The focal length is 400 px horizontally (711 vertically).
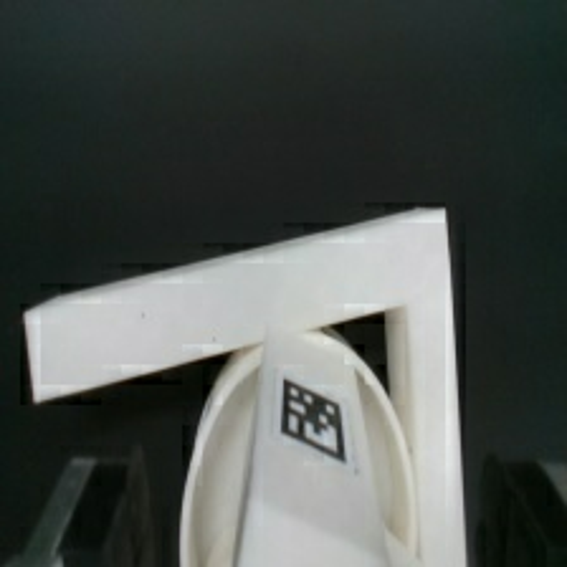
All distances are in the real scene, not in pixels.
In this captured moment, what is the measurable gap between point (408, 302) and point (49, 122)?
0.540 ft

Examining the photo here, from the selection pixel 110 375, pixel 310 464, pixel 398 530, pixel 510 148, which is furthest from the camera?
pixel 510 148

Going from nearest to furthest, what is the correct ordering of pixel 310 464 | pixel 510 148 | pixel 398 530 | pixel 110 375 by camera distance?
1. pixel 310 464
2. pixel 110 375
3. pixel 398 530
4. pixel 510 148

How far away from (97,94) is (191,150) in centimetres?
4.3

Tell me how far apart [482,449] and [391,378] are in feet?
0.204

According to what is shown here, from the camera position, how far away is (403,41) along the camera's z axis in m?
0.194

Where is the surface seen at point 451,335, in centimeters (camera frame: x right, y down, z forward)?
(7.1, 1.4, 17.3)

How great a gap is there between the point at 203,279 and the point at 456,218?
0.128 meters

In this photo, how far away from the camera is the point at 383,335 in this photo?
19.4 cm

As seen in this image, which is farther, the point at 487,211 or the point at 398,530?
the point at 487,211

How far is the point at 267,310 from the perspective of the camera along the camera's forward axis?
162 millimetres

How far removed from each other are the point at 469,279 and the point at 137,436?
170 mm

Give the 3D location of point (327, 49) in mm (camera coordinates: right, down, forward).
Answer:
(19, -62, 191)

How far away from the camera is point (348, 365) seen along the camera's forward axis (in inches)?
6.08

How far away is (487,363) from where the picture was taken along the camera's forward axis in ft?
0.683

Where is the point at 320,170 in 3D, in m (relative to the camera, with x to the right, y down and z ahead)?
(0.016, -0.029, 0.193)

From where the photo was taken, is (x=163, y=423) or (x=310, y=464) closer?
(x=310, y=464)

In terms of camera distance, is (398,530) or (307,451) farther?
(398,530)

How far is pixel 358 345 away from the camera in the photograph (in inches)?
7.62

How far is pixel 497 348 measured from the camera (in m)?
0.208

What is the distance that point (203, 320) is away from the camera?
0.159 metres

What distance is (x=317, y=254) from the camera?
16.3 cm

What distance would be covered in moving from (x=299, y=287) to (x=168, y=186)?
0.070 metres
